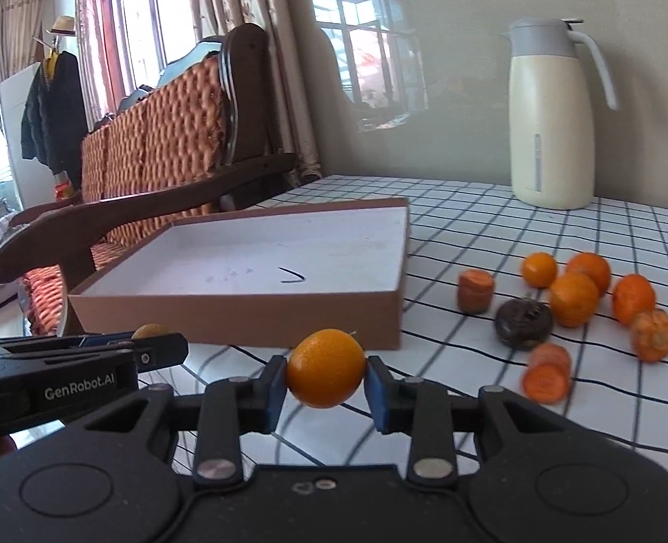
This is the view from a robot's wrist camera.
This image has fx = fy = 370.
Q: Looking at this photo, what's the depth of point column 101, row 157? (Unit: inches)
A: Close to 54 in.
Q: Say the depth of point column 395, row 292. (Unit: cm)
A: It's 23 cm away.
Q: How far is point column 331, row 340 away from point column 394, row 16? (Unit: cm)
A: Looks like 71 cm.
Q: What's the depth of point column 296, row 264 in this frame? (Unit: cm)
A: Point column 296, row 264 sits about 40 cm away.
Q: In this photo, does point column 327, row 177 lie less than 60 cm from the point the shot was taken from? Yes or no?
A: No
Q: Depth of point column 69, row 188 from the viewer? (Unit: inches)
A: About 74 in.
